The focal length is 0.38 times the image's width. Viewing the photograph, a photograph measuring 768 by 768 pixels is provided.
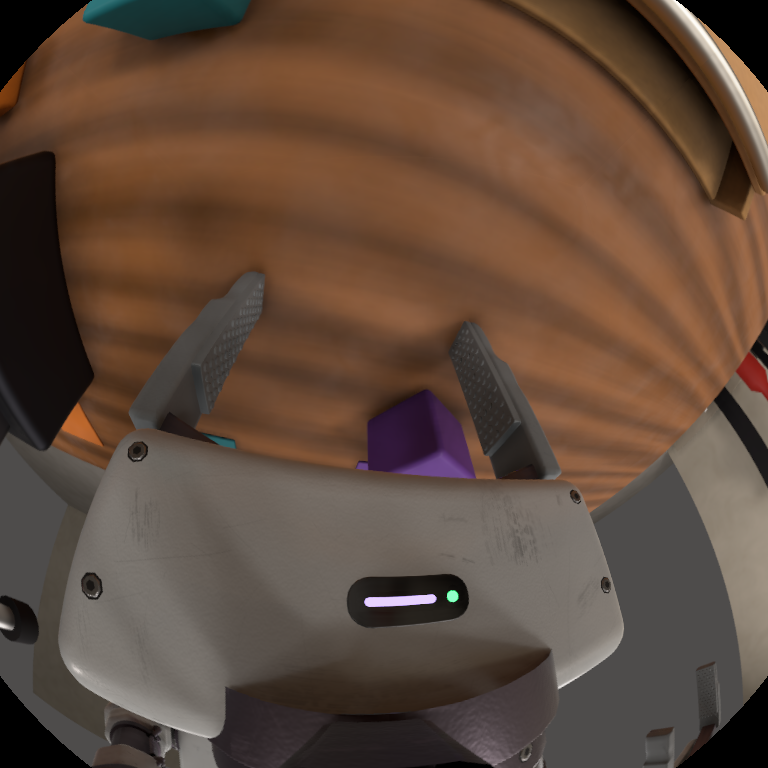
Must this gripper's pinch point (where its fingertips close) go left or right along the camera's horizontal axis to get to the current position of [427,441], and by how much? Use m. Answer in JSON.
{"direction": "right", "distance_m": 0.033}

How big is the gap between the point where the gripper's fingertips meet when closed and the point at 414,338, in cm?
3.1

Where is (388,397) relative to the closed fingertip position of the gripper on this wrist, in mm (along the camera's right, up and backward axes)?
(13, -44, -40)

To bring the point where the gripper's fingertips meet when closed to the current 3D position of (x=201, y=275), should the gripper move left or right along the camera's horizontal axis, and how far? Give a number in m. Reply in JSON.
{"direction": "left", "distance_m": 0.081}

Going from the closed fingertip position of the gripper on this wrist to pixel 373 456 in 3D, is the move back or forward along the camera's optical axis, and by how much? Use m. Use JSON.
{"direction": "forward", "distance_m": 0.027}

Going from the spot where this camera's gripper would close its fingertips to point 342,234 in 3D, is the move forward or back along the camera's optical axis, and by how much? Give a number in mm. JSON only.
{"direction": "back", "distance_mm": 28}

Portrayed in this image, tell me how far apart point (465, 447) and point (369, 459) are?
62 millimetres

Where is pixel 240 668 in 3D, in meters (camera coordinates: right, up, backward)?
(-0.018, -0.035, -0.020)

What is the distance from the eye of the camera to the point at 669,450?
220.2 cm

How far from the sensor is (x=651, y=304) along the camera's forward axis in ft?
0.452

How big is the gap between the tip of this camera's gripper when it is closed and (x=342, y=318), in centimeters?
1.1

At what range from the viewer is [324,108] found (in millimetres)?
75

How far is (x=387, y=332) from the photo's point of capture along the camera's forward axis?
5.90 inches

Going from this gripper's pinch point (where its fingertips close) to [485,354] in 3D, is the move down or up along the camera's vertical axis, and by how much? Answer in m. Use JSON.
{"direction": "down", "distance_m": 0.022}

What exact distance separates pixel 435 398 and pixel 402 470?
0.164ft

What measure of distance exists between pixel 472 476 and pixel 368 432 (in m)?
0.071

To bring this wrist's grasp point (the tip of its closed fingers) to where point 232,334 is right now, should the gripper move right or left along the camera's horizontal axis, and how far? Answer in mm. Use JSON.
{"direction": "left", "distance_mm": 45}

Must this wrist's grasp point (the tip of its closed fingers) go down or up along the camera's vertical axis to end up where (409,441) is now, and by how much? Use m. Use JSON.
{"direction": "down", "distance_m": 0.067}

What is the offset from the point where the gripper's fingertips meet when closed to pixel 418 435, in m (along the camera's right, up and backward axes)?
(0.029, -0.063, -0.015)

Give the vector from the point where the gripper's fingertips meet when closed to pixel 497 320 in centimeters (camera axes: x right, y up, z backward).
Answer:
(7.2, -0.1, -0.6)
